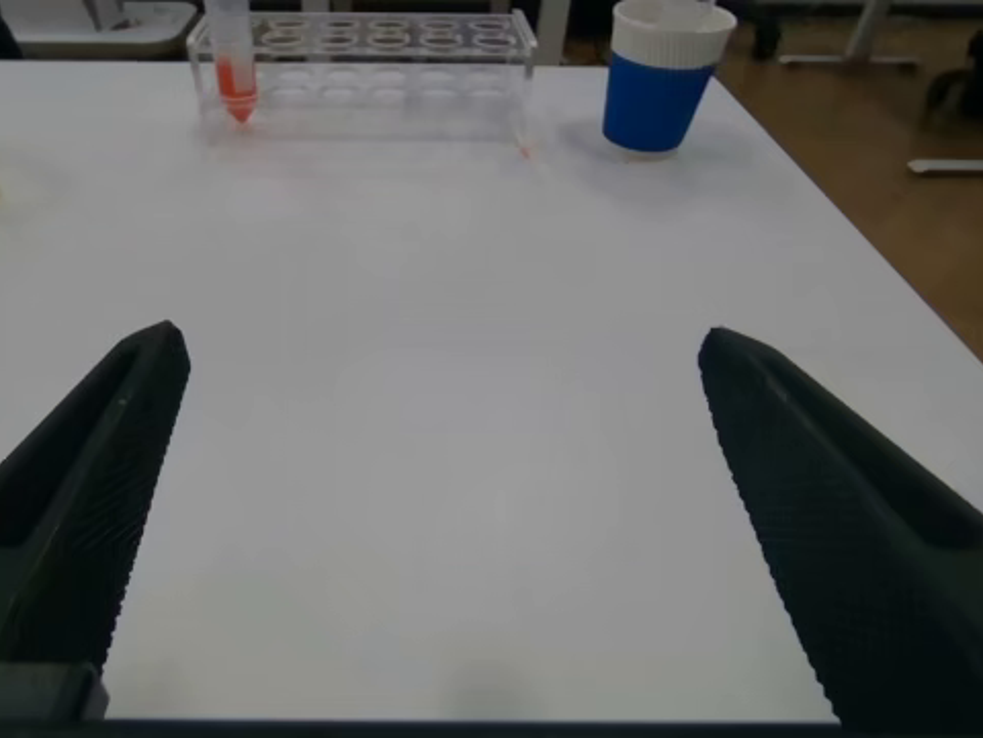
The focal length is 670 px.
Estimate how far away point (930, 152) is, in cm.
211.5
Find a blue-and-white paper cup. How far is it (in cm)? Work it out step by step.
Position in the image: (666, 58)
Opposite edges: (608, 72), (708, 82)
Size in the image = sqrt((708 - 608)^2 + (82 - 72)^2) = 100 px
Physical size: about 6.6 cm
Depth = focal length * physical size / size in the image = 670 * 6.6 / 100 = 44.2 cm
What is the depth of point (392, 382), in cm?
32.1
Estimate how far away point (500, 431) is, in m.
0.299
